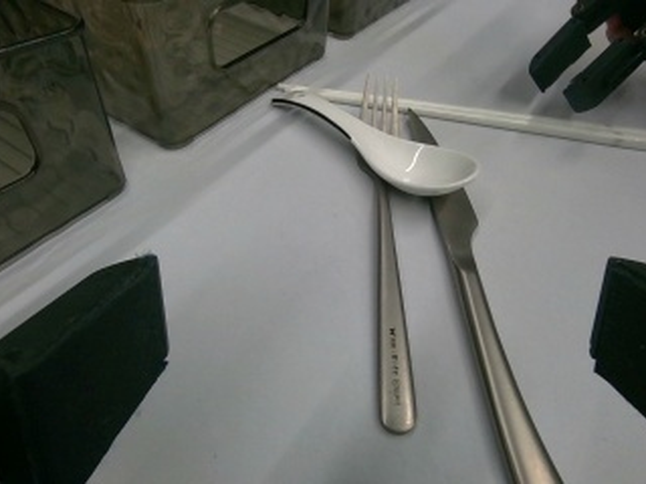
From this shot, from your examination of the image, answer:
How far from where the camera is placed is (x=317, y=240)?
0.203 metres

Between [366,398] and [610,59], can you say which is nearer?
[366,398]

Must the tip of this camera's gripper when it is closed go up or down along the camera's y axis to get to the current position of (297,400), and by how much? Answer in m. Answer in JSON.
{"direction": "down", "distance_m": 0.048}

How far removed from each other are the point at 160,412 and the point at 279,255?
7.8cm

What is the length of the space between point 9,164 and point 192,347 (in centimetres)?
14.0

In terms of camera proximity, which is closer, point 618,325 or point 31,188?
point 618,325

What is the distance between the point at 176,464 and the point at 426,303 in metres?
0.110

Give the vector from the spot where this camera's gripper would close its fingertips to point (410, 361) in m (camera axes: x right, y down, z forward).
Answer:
(0.020, 0.038, 0.053)

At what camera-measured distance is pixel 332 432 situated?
0.484 feet

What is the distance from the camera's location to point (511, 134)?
0.272m

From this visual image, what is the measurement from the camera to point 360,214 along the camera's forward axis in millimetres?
216

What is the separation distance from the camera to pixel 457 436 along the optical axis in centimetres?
14.9

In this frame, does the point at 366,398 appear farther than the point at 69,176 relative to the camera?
No

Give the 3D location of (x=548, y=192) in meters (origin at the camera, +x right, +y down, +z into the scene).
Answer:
(0.125, -0.027, 0.238)

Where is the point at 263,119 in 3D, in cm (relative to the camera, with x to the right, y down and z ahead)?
(-3.5, -7.2, 26.0)

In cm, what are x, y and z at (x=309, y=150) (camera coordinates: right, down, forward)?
(-0.7, -5.1, 24.5)

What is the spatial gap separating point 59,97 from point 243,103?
0.373ft

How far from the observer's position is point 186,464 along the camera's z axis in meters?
0.138

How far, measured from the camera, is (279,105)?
270 millimetres

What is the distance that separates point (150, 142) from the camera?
0.240m

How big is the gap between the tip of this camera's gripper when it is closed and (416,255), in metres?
0.093

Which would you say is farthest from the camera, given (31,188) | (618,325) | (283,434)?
(31,188)

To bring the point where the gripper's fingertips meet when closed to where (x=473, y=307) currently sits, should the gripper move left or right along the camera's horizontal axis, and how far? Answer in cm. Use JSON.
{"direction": "right", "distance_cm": 4.8}

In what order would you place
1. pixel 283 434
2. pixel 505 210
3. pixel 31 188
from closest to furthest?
pixel 283 434 < pixel 31 188 < pixel 505 210

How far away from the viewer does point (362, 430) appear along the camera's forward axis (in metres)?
0.148

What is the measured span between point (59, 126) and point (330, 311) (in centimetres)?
12.8

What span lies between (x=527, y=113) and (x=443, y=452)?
23.5cm
